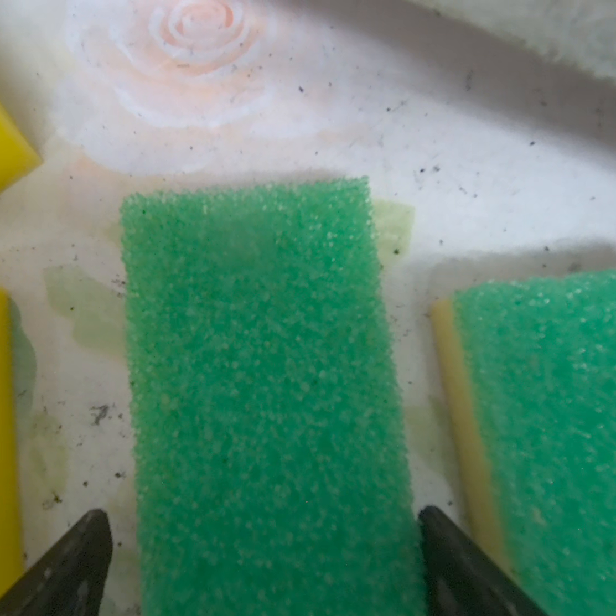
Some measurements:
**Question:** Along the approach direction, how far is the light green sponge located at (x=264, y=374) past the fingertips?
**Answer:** 0.014 m.

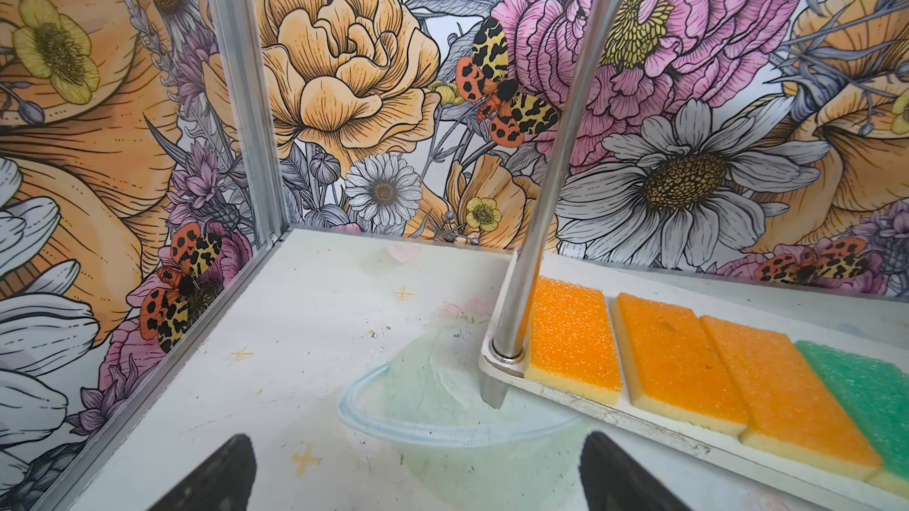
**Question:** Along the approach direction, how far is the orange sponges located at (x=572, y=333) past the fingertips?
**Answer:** 0.169 m.

